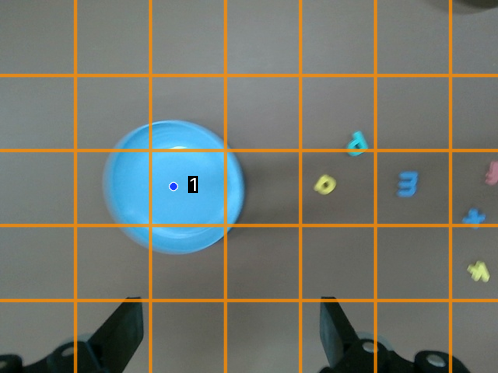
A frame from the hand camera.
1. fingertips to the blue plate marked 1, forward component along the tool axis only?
Approx. 29.4 cm.
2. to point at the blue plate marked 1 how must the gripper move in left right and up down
10.7 cm left and 4.1 cm up.
